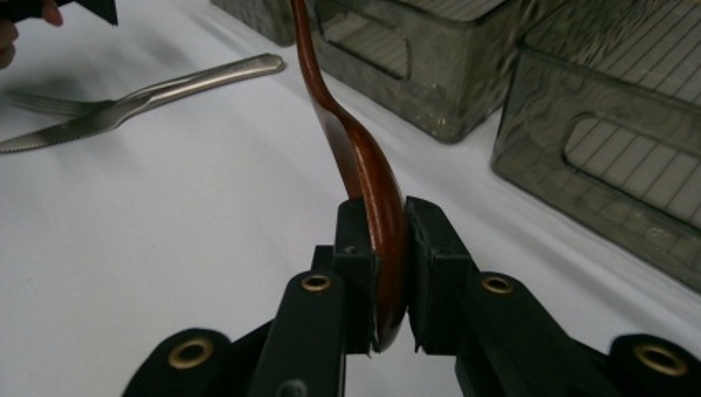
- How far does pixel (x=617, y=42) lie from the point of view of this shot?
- 25 centimeters.
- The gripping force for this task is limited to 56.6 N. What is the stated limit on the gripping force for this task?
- 56.6 N
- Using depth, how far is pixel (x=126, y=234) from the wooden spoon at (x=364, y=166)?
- 18 centimeters.
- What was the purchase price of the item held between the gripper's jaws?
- The price of the item cannot be determined from the photograph.
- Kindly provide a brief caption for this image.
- Gripper holding a brown wooden spoon near cutlery and bins
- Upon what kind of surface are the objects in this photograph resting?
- The objects are resting on a plain, white surface.
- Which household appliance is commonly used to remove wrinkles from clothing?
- A clothes iron
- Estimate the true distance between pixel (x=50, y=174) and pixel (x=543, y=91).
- 31 centimeters.
